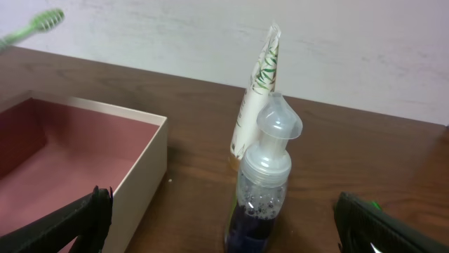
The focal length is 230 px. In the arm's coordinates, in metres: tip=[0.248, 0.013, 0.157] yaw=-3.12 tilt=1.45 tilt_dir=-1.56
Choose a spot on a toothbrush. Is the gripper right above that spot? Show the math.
Toothbrush: at (45, 20)
Where the gripper would land: below the image
Error right in the image ≈ -0.168 m
Error up in the image ≈ 0.162 m
Image right, in the arm's axes = (cos(yaw), sin(yaw)) = (cos(-3.12), sin(-3.12)) = (-1.000, -0.022)
Image up, in the arm's axes = (-sin(yaw), cos(yaw)) = (0.022, -1.000)
Move = error right × image right + error up × image up = -0.168 × (-1.000, -0.022) + 0.162 × (0.022, -1.000) = (0.172, -0.158) m
Target = tip + move = (0.248, 0.013) + (0.172, -0.158) = (0.420, -0.145) m
Length of the move = √(0.172² + (-0.158)²) = 0.234 m
Lined up (within 0.02 m)? 0.234 ≥ 0.02, so no
